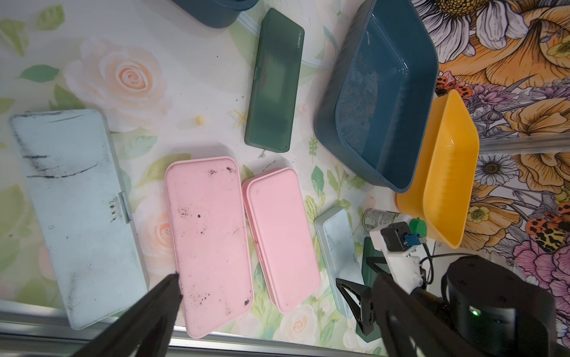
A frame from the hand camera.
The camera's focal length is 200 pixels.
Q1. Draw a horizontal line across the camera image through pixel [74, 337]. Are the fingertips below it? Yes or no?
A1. No.

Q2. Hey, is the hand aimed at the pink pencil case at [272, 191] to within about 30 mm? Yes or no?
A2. No.

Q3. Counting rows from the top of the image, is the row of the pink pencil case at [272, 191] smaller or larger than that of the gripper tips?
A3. Smaller.

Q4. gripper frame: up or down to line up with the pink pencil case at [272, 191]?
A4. Down.

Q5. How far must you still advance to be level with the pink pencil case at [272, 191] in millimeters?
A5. 180 mm.

